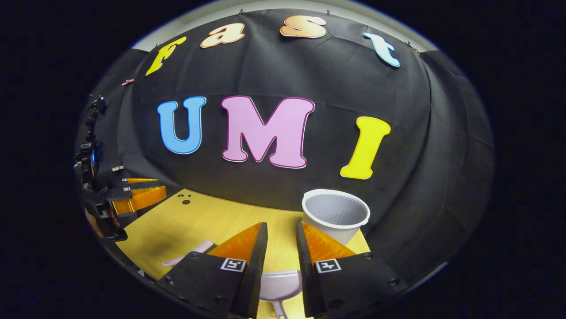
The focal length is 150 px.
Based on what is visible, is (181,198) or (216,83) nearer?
(216,83)

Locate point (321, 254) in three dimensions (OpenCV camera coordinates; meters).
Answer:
(0.027, 0.075, 0.080)

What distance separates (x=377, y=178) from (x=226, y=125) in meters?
0.713

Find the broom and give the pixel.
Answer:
(204, 246)

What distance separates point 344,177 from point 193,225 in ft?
2.308

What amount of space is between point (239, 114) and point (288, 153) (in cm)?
25.2

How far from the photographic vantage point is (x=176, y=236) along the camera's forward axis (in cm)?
36.4

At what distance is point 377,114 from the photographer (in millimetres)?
437

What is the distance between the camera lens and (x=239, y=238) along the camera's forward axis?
10.4cm

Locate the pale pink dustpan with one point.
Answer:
[281,283]

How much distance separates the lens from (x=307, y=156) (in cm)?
54.0

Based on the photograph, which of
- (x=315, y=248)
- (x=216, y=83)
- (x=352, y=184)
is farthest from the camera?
(x=352, y=184)

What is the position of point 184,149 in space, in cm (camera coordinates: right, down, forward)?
(-47.0, -7.0, 54.8)

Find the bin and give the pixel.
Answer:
(335, 212)

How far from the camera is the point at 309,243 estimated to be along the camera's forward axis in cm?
9.8

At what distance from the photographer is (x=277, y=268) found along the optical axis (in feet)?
1.135

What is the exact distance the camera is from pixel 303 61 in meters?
0.374

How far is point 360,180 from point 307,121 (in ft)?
1.242

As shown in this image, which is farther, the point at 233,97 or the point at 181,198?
the point at 181,198

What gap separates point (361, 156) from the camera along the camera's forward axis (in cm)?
51.9
